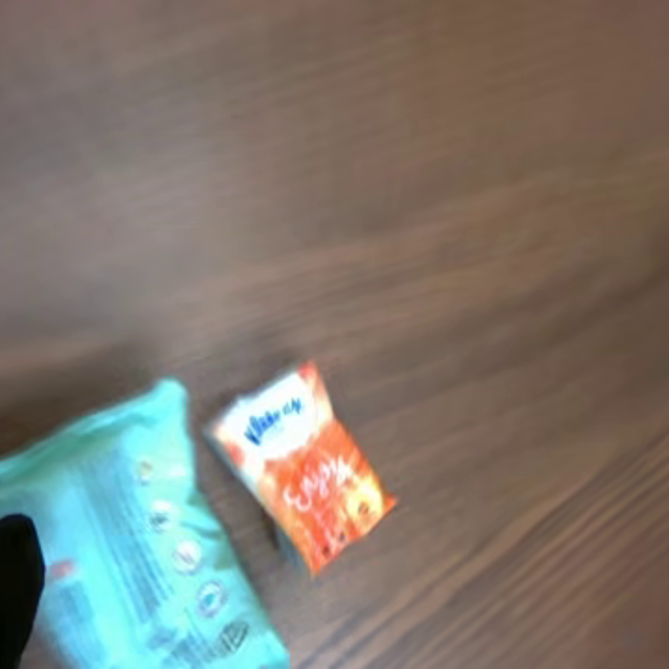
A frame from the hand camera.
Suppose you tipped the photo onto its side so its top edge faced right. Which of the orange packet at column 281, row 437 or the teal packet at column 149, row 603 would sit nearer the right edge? the orange packet
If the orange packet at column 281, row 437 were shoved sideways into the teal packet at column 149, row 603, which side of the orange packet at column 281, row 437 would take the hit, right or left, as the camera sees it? left
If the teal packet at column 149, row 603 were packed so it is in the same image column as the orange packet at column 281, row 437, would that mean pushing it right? yes
